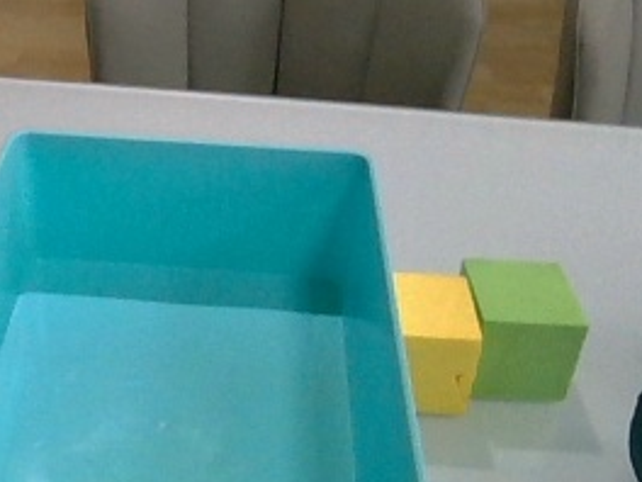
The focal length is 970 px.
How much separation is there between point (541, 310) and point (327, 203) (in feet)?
0.497

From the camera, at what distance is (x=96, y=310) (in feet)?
2.124

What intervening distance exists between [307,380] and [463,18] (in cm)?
51.3

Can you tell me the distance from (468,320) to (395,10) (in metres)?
0.514

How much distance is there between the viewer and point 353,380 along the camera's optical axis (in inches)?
23.54

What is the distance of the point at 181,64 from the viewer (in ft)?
3.384

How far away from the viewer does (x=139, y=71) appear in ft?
3.344

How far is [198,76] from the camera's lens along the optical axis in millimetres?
1047

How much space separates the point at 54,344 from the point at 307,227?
0.610 ft

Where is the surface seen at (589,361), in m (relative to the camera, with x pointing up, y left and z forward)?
(-0.077, -0.169, 0.663)

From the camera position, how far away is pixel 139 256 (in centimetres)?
67.5

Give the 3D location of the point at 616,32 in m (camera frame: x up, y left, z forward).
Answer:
(0.211, -0.293, 1.032)

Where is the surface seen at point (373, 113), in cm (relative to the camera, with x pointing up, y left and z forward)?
(12.7, -4.9, 98.4)

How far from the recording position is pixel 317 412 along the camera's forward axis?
59.1 cm

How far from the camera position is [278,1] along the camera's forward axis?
3.355 ft

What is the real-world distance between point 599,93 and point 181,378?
622 mm

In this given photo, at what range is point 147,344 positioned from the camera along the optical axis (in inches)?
24.63
